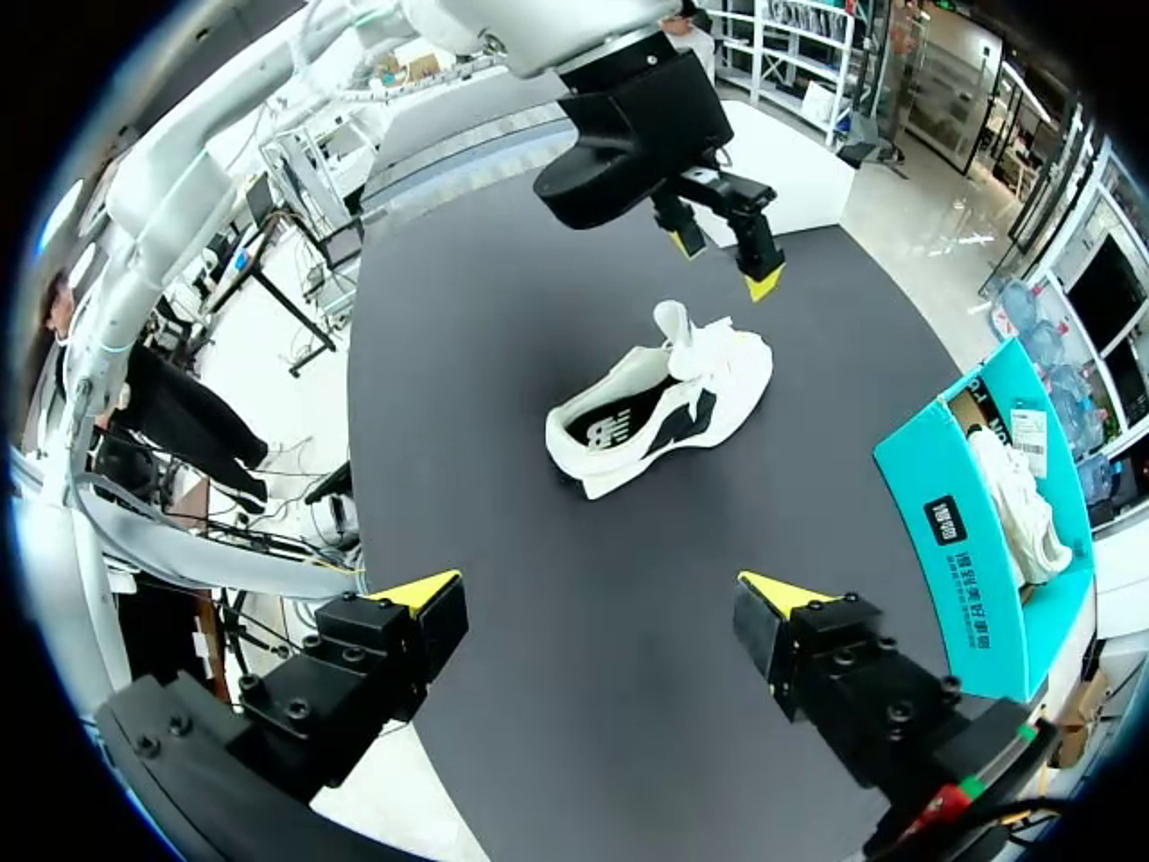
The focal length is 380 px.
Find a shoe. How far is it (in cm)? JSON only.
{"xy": [684, 394], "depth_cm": 36.3}
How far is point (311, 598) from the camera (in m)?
0.672
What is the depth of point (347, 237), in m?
1.357
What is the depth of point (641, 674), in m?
0.350
